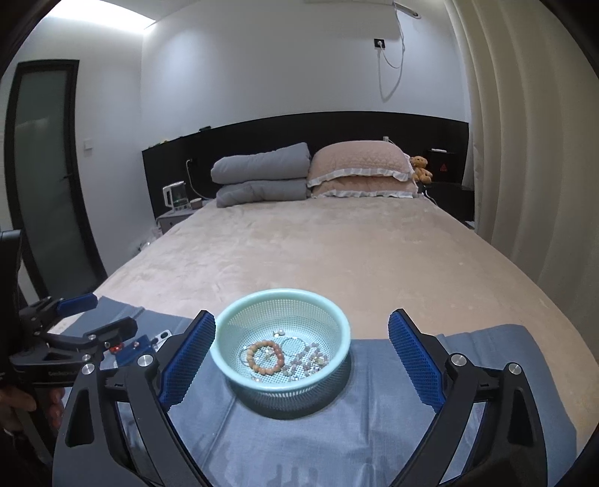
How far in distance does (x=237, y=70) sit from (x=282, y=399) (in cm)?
213.5

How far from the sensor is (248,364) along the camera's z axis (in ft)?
1.116

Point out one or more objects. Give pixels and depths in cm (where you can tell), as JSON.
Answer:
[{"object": "pale crystal bracelet", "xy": [305, 362]}, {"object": "pale green mesh basket", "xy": [225, 322]}, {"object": "orange bead bracelet", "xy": [267, 358]}, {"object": "blue cloth", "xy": [374, 412], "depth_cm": 24.8}]

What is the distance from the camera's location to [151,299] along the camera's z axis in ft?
1.751

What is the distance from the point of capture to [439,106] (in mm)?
1343

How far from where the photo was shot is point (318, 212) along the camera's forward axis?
1.103 m

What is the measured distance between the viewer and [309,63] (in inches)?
54.57

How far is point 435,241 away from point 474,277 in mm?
243

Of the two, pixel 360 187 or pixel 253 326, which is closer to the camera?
pixel 253 326

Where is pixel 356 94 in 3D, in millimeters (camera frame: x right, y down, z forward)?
(439, -1182, 1441)

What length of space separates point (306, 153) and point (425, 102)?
1.127 meters

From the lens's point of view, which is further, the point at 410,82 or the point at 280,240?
the point at 410,82

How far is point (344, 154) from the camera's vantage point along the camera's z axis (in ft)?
4.360

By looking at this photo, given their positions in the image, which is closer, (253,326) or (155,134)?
(253,326)

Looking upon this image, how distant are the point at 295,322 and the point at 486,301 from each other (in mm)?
443

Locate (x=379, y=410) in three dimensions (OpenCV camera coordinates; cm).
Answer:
(11.3, 22.5, 24.9)

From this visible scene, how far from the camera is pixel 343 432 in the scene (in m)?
0.229

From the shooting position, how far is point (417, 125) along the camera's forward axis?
1.420m
